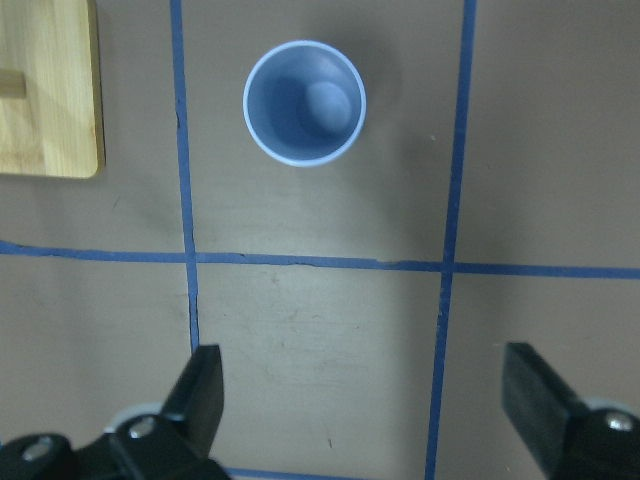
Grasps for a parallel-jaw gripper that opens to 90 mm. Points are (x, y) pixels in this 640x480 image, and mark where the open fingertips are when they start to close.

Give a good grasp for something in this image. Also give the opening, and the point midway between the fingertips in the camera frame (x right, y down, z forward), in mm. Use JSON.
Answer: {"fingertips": [[296, 171], [322, 32]], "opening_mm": 90, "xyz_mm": [-13, -88, 309]}

